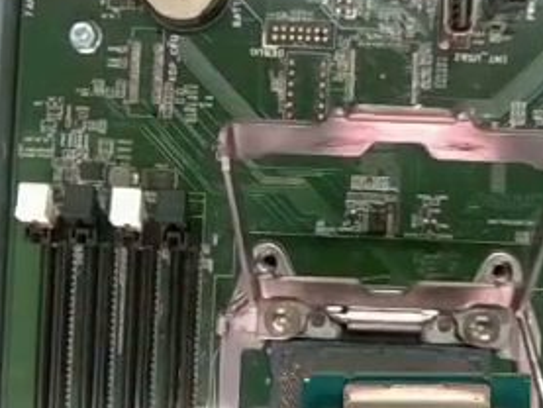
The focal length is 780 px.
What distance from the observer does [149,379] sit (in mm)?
194

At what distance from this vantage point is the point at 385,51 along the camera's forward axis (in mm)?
187

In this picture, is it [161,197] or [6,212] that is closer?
[161,197]

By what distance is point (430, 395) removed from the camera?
0.486ft

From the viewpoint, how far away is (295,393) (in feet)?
0.575

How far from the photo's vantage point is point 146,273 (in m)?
0.192

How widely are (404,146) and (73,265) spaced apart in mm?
85

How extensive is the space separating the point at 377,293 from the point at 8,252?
9.0 centimetres

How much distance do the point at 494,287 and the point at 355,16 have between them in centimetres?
7.4

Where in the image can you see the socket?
(316, 361)

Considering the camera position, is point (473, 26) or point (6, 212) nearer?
point (473, 26)

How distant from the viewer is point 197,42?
0.631ft

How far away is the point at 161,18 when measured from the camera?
189 millimetres

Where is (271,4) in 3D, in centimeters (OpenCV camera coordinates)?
(0.0, -4.9, 19.0)

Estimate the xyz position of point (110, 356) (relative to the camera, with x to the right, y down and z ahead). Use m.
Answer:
(-0.038, 0.036, 0.194)

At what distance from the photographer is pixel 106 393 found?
0.195 metres

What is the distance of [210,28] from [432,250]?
7.7 centimetres
